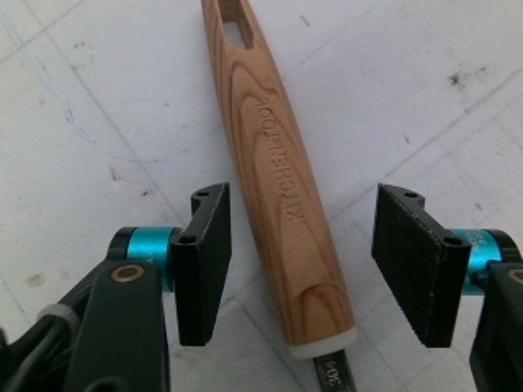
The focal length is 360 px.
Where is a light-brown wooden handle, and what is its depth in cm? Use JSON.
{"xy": [278, 175], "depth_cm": 10.3}
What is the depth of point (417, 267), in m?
0.075
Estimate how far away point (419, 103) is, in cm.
12.0
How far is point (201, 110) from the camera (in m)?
0.126
